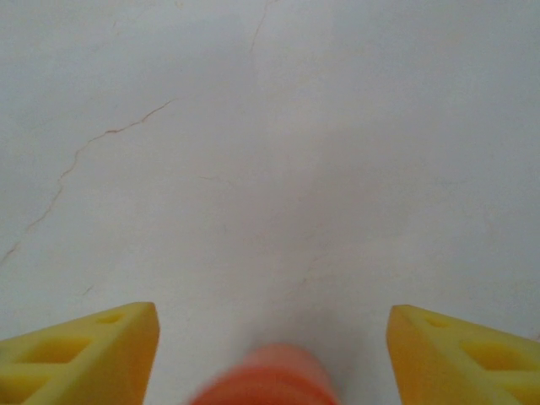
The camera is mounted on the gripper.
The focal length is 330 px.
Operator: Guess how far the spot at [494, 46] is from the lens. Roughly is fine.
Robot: 22 cm
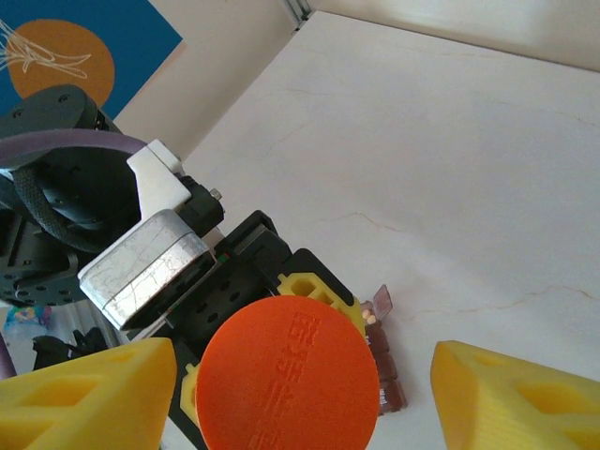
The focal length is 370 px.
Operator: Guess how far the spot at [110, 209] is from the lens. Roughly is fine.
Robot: 21 cm
